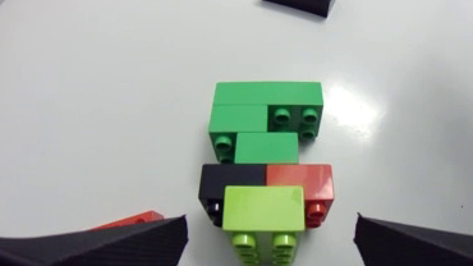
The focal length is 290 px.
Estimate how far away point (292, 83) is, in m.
0.170
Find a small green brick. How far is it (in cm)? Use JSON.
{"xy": [263, 148], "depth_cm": 14.6}
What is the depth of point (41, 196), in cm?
17.8
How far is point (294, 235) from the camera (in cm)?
11.0
